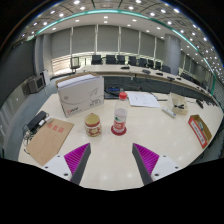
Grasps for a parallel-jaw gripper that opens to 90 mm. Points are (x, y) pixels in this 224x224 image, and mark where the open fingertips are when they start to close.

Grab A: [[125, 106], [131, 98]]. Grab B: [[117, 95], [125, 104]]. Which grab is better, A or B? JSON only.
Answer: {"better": "B", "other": "slips"}

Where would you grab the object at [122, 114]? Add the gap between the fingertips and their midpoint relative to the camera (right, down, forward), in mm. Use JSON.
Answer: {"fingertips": [[116, 100], [128, 102]], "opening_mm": 54, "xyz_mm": [42, -43, 363]}

